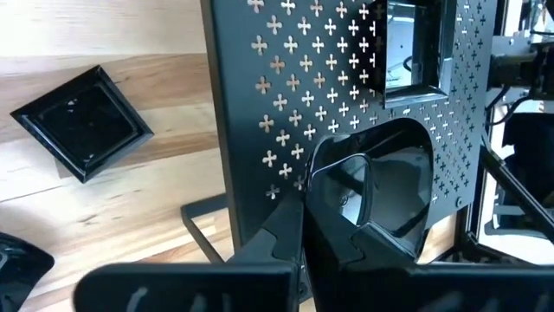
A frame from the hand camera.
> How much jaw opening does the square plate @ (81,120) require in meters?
Roughly 0.063m.
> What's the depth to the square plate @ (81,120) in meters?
Roughly 0.206m.
